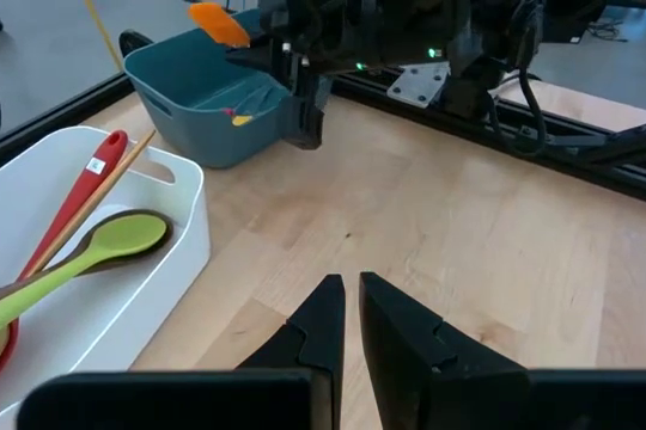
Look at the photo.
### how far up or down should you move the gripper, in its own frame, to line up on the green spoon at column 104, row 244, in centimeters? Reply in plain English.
The up/down offset of the green spoon at column 104, row 244 from the tool axis, in gripper coordinates, is 5.7 cm down.

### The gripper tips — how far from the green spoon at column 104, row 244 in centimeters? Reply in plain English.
The green spoon at column 104, row 244 lies roughly 23.3 cm from the fingertips.

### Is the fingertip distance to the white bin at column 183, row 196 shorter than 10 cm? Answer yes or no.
no

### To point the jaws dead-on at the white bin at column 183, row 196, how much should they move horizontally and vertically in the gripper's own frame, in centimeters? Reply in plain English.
The alignment correction needed for the white bin at column 183, row 196 in the gripper frame is 11.0 cm left and 3.1 cm down.

